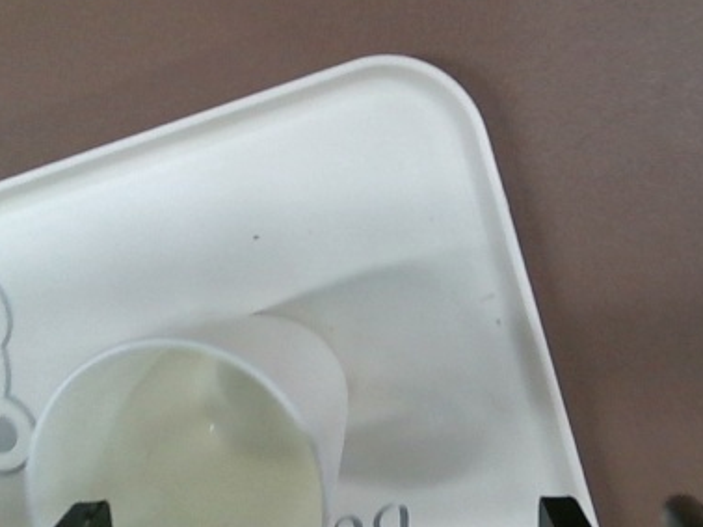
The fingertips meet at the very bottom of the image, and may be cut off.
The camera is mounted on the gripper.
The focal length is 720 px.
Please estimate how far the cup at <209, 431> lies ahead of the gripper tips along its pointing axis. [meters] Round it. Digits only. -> 0.09
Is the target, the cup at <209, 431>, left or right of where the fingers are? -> left
